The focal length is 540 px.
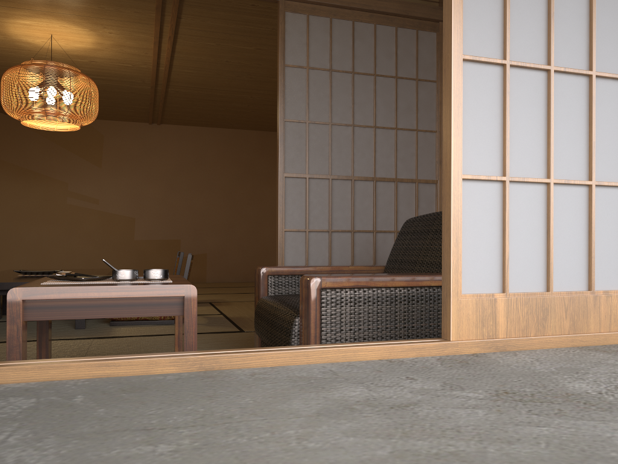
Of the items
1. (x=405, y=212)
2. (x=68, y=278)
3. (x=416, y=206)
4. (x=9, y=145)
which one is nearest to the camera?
(x=68, y=278)

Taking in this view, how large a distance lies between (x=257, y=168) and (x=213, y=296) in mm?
3151

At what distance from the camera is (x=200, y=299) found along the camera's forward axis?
19.8ft

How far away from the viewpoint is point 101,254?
8133mm

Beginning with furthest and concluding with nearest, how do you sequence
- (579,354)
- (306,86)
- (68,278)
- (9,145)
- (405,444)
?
(9,145), (306,86), (68,278), (579,354), (405,444)

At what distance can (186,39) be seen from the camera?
491 centimetres

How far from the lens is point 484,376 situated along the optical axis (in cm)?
105

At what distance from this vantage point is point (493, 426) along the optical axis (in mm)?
756

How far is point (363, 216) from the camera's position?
12.0 ft

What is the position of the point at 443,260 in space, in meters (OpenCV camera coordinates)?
(0.32, 0.04, 1.29)

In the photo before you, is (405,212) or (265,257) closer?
(405,212)

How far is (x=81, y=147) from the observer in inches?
317

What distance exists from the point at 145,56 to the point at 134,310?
438 cm

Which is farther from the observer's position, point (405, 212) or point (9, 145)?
point (9, 145)

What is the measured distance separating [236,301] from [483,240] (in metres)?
3.21

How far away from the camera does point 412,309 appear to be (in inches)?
70.2

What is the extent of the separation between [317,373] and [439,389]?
0.80 feet

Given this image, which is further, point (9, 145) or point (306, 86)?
point (9, 145)

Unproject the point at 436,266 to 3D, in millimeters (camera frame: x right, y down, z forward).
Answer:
(503, 92, 2107)

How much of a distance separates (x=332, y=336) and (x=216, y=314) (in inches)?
126

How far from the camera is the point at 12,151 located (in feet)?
25.5

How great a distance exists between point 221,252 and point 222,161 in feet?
4.82

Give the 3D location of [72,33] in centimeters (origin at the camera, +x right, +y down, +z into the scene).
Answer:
(-211, -187, 479)
